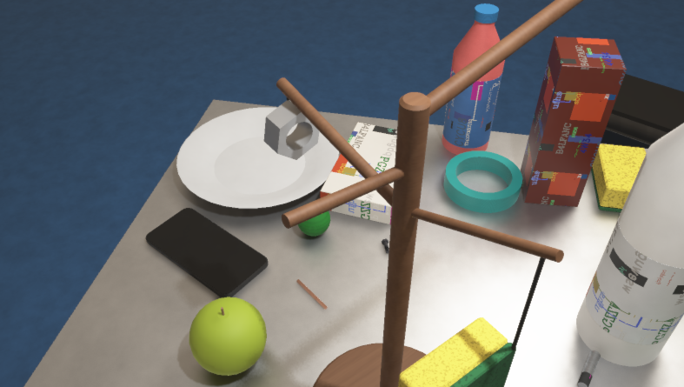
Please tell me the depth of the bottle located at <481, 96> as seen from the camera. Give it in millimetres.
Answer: 813 mm
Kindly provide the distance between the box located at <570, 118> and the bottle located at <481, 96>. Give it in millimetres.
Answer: 138 mm
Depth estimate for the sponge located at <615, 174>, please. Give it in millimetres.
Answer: 789 mm
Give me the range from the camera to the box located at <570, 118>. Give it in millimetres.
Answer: 711 mm
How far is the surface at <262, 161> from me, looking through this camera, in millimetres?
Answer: 871 mm
